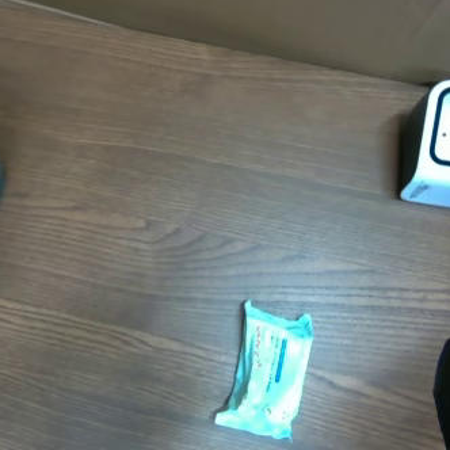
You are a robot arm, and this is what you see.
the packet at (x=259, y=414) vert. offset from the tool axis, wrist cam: 0.30m down.
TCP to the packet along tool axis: 0.23m.
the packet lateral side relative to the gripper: Right.
